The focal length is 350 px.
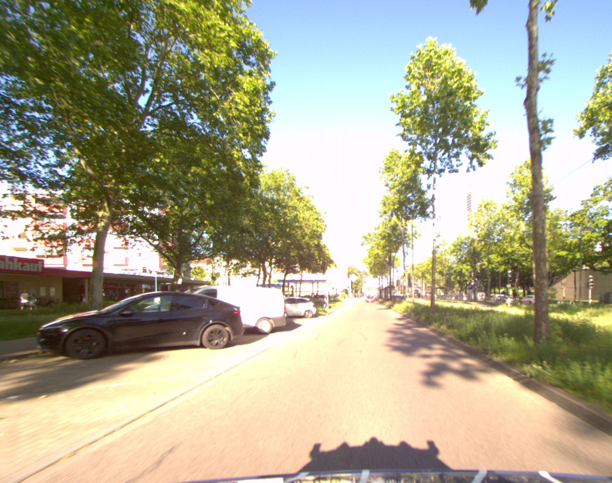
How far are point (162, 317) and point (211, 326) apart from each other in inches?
47.3

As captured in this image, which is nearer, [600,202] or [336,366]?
[336,366]

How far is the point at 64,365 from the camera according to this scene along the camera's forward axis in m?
8.76

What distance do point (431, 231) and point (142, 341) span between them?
593 inches

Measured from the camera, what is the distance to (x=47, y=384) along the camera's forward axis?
280 inches

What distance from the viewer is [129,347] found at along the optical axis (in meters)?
9.12

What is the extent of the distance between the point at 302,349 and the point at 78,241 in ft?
92.1

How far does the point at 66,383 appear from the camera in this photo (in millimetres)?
7158

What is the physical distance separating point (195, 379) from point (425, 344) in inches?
272

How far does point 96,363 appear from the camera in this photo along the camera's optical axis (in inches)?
352

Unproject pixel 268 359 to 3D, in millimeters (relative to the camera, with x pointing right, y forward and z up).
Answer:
(-940, 9200, -3156)

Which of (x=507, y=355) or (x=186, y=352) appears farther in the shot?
(x=186, y=352)

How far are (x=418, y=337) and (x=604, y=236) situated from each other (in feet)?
125

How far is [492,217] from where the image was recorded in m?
40.1

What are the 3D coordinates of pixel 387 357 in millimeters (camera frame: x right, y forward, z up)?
(2126, 8428, -2986)

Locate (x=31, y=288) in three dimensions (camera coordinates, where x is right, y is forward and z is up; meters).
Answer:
(-24.61, 36.61, -4.72)

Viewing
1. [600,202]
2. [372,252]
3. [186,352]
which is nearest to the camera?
[186,352]

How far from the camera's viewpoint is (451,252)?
5446cm

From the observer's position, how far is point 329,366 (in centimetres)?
778

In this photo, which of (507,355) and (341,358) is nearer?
(507,355)

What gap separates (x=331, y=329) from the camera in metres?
16.5

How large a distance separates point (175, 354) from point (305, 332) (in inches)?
269

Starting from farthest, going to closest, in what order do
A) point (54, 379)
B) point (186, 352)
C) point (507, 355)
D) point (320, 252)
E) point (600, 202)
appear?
point (320, 252) > point (600, 202) > point (186, 352) > point (54, 379) > point (507, 355)
